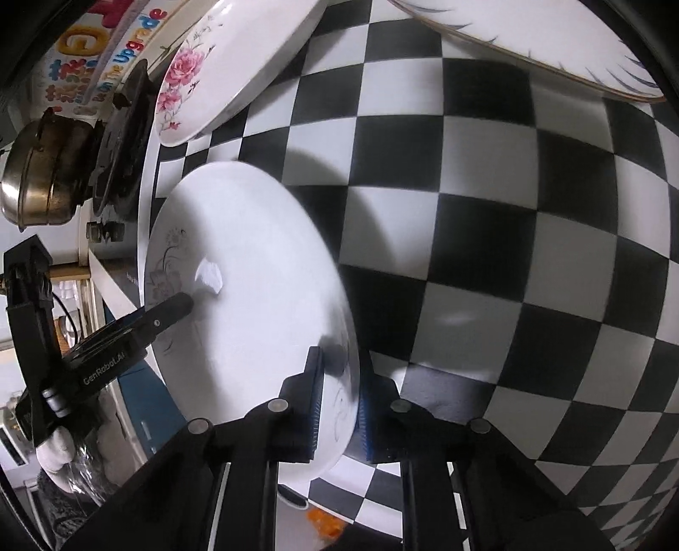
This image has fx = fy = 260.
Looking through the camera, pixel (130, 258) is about 301 millimetres away.
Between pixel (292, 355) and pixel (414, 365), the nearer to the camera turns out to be pixel (414, 365).
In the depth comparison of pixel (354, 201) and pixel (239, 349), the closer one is pixel (354, 201).
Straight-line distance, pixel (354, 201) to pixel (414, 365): 89 millimetres.
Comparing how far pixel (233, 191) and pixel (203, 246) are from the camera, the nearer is pixel (233, 191).
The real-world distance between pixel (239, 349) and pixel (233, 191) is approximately 112 millimetres.
